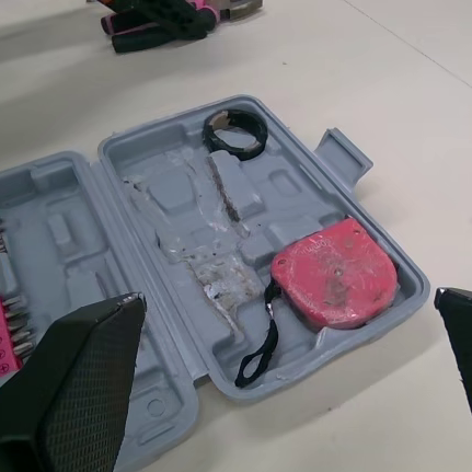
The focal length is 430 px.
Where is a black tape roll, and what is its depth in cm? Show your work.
Pixel: (249, 121)
Edges: (205, 124), (265, 141)
Span in the image = √((265 − 205)² + (141 − 124)²) = 62 px
Actual span ≈ 4.4 cm
Depth = focal length × actual span / span in the image = 430 × 4.4 / 62 = 30.5 cm
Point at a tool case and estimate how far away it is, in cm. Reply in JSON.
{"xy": [131, 219], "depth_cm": 25.1}
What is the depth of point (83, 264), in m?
0.24
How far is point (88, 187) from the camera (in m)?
0.26
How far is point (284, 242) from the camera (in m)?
0.24
